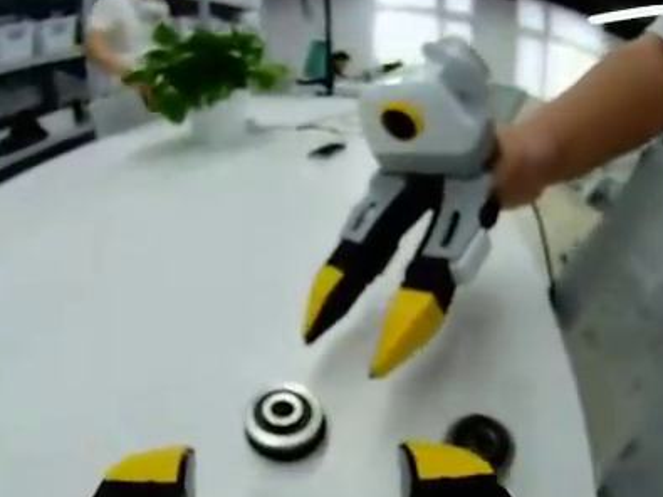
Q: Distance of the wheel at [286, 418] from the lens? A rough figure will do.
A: The depth of the wheel at [286, 418] is 0.16 meters.
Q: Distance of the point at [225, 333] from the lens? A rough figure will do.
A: The depth of the point at [225, 333] is 0.24 meters.
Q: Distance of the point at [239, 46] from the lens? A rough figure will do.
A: The depth of the point at [239, 46] is 0.68 meters.
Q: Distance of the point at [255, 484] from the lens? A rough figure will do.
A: The depth of the point at [255, 484] is 0.14 meters.
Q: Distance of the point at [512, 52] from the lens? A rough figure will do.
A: The depth of the point at [512, 52] is 3.80 meters.
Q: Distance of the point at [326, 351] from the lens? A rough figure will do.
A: The depth of the point at [326, 351] is 0.23 meters.
